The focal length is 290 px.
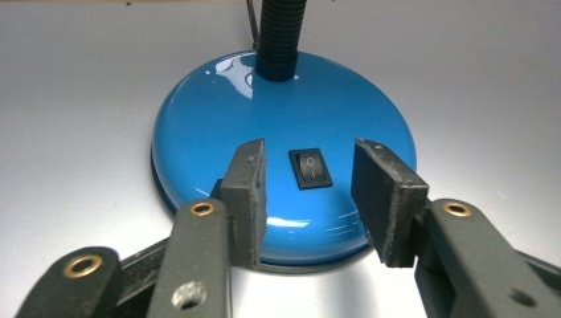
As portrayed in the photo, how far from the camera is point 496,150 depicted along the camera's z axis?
18.9 centimetres

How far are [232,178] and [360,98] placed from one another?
11.3 cm

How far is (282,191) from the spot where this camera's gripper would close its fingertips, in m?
0.018

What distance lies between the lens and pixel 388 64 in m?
0.240

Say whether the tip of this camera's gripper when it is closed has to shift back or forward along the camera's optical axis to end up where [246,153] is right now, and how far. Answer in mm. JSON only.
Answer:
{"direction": "back", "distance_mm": 19}

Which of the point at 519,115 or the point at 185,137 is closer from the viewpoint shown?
the point at 185,137

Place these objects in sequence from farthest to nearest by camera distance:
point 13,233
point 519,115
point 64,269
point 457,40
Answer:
1. point 457,40
2. point 519,115
3. point 13,233
4. point 64,269

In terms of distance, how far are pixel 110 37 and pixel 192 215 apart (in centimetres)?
21.2

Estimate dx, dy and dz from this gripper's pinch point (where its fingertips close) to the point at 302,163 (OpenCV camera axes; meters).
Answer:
(0.000, 0.000, 0.017)

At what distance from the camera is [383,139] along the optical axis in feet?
0.486

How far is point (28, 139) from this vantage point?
0.150 metres

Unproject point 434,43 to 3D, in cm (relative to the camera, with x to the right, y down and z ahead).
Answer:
(14.9, -11.2, 27.6)

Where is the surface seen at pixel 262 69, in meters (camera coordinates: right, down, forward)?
(-0.010, -0.051, 0.163)

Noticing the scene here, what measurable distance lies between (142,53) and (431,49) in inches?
9.86

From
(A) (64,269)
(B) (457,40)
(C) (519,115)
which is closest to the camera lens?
(A) (64,269)

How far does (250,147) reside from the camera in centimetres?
9.6

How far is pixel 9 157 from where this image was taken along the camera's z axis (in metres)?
0.142

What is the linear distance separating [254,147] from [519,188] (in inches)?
6.70

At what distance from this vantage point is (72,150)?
149mm

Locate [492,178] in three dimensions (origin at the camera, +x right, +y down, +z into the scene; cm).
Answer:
(12.9, 1.2, 17.3)

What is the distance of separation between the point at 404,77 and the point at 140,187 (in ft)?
0.678

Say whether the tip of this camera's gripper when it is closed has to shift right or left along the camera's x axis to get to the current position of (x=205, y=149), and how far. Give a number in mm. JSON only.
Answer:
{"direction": "left", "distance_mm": 44}

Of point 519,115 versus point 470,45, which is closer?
point 519,115

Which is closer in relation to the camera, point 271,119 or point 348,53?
point 271,119

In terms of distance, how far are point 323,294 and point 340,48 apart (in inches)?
7.92

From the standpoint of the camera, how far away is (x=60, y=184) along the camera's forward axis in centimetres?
13.6

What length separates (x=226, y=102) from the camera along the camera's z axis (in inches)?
5.92
